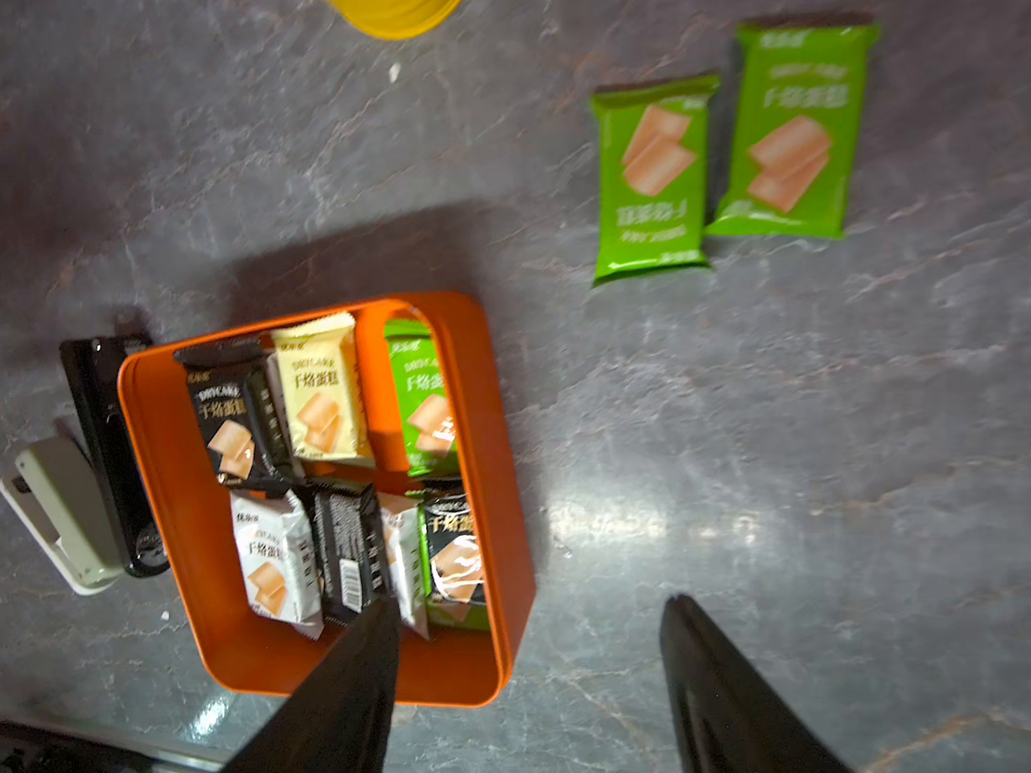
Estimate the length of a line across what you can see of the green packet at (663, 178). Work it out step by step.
True span ≈ 4.3 cm
Endpoints: (599, 180), (704, 178)
Span in the image = √((704 - 599)² + (180 - 178)²) = 105 px
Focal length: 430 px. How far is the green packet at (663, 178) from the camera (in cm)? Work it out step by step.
Distance from the camera = focal length · true span / span in the image = 430 · 4.3 / 105 = 17.6 cm
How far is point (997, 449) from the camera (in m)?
0.186
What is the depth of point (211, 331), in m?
0.276
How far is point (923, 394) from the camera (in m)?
0.189
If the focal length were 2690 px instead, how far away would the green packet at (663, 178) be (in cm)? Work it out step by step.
Distance from the camera = focal length · true span / span in the image = 2690 · 4.3 / 105 = 110.2 cm
